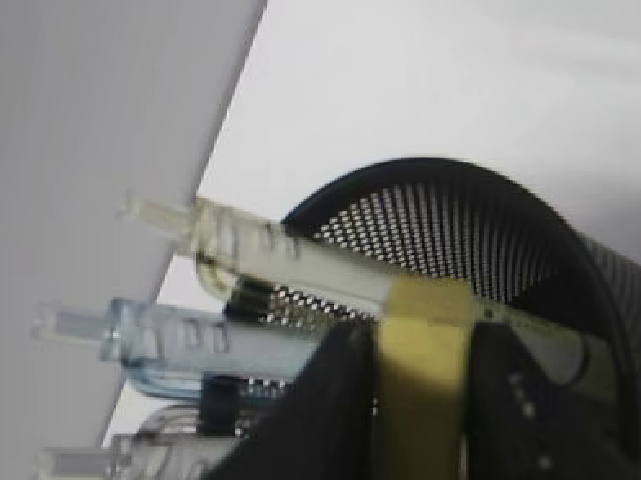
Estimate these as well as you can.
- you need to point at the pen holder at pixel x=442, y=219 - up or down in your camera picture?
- up
